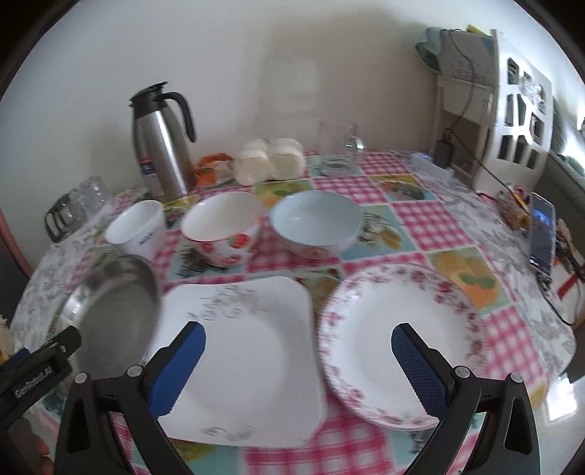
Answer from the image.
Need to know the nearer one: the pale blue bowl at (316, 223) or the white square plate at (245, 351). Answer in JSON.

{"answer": "white square plate"}

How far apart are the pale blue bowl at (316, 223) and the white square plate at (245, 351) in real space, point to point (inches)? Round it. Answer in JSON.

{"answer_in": 7}

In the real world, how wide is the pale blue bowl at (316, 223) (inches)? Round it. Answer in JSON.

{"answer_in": 4}

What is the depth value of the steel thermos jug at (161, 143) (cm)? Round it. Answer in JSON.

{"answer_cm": 37}

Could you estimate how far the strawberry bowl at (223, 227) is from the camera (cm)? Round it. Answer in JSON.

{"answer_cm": 33}

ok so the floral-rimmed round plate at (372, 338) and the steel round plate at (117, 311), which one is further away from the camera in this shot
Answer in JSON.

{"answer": "steel round plate"}

